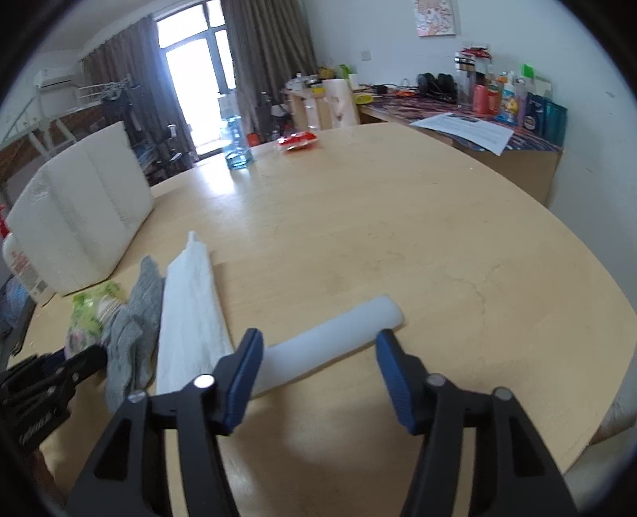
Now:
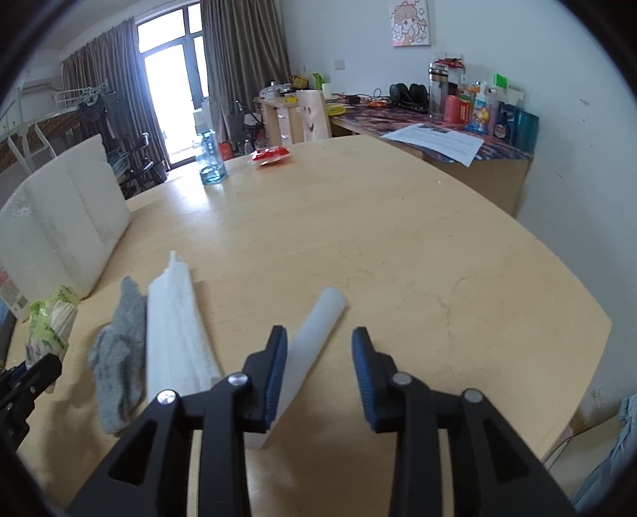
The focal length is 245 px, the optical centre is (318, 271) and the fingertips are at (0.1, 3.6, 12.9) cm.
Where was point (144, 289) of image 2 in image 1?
[164, 270]
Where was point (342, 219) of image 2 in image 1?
[371, 202]
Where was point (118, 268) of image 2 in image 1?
[140, 250]
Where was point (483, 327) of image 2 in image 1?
[517, 318]
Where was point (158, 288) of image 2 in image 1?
[175, 268]
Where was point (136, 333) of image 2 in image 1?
[152, 315]
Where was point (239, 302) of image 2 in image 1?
[260, 283]
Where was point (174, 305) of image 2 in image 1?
[191, 285]
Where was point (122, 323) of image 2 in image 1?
[137, 304]
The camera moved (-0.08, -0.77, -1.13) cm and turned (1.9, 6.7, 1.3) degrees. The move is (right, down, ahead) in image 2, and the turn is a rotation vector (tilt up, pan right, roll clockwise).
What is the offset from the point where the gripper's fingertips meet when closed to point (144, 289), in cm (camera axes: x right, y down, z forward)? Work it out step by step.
In image 1: (164, 270)
Lens distortion: too large to triangulate
Estimated depth ≈ 19.5 cm
Right of the camera ≈ -17.1 cm
Down from the camera ≈ 1.8 cm
From the fingertips = (right, down, depth) − fingertips = (-17.1, 1.8, 19.5) − (0.1, 3.6, 12.9) = (-17.2, -1.8, 6.6) cm
Between the fingers? no
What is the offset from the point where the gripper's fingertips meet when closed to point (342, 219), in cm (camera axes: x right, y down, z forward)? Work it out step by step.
In image 1: (371, 202)
Lens distortion: small
With the camera's turn undone = (371, 202) rotated by (-1.9, -6.7, -1.3) degrees = (340, 211)
Shift in y = 211 − 219 = -8 px, too small to triangulate
Estimated depth ≈ 24.6 cm
Right of the camera = (x − centre x) × depth / focal length = (342 − 318) × 24.6 / 245 = 2.4 cm
Down from the camera = (y − centre y) × depth / focal length = (219 − 271) × 24.6 / 245 = -5.2 cm
From the fingertips = (right, down, depth) − fingertips = (2.4, -5.2, 24.6) − (0.1, 3.6, 12.9) = (2.3, -8.8, 11.7) cm
Between the fingers? no
